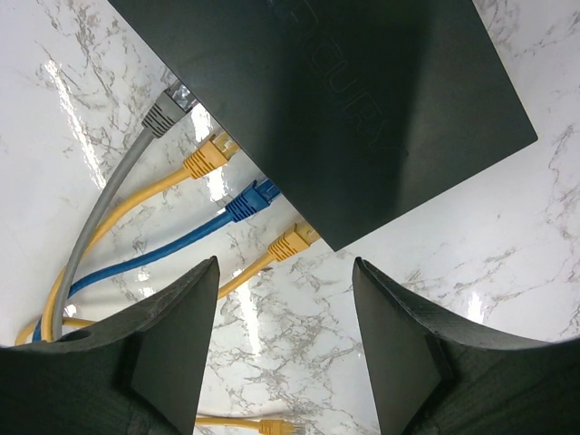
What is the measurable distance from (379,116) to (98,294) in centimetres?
22.5

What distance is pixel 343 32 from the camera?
0.126m

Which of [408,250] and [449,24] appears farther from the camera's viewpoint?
[408,250]

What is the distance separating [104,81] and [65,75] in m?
0.019

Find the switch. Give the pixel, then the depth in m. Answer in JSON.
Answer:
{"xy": [362, 91], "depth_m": 0.136}

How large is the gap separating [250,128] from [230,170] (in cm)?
4.5

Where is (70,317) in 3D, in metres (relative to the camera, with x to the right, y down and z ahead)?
(-0.164, 0.074, 0.263)

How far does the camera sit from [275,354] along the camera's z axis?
26.9cm

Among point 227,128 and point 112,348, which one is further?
point 227,128

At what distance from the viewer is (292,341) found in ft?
0.850

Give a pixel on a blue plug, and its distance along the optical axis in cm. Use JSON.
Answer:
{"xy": [252, 201], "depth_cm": 17.8}

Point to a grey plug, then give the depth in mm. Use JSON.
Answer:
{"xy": [163, 113], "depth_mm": 158}

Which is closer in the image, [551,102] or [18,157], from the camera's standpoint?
[551,102]

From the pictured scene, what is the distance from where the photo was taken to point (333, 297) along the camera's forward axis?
0.232 meters

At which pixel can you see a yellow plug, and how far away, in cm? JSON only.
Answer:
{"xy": [210, 156], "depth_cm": 16.6}

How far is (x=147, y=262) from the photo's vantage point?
0.207 metres

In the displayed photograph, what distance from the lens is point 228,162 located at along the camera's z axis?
7.32 inches

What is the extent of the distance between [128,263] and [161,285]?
35mm

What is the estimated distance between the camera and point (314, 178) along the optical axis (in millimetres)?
158

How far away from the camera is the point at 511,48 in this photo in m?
0.146

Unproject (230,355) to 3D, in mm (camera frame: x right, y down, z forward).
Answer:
(-45, 107, 275)
